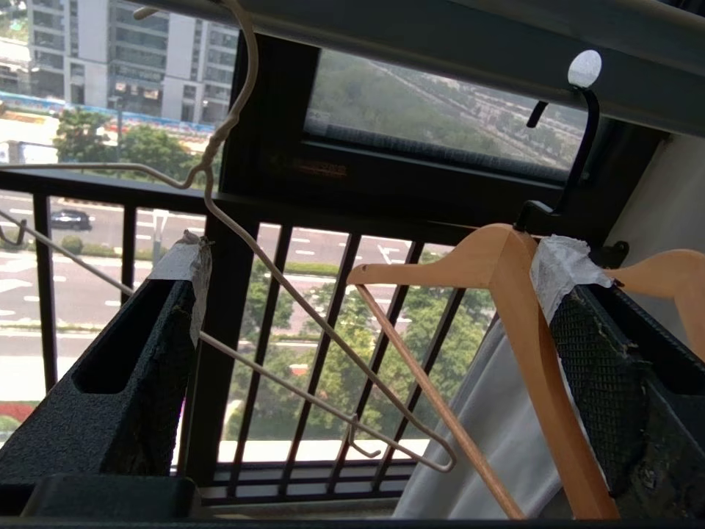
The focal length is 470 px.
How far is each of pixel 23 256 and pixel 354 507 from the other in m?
0.988

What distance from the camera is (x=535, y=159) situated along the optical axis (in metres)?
0.942

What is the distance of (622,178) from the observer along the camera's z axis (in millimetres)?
954

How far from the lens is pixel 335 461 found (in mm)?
1261

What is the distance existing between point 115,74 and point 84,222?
0.263 m

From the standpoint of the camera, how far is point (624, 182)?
961mm

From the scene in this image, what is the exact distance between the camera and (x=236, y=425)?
1132mm

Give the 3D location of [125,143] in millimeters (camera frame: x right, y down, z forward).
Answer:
(-368, -195, 753)

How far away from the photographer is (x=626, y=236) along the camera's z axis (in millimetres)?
980

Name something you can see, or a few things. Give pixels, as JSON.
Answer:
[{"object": "rail", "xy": [451, 44]}]

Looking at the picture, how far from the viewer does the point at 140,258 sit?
865 millimetres

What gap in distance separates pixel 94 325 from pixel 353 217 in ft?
1.806

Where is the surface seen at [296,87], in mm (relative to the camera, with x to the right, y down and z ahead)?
(-91, -283, 760)

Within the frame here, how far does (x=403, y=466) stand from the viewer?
1.326m

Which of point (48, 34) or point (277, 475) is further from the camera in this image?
point (277, 475)

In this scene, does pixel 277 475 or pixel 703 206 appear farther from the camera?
pixel 277 475

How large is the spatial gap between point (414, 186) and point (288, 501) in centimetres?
86.7
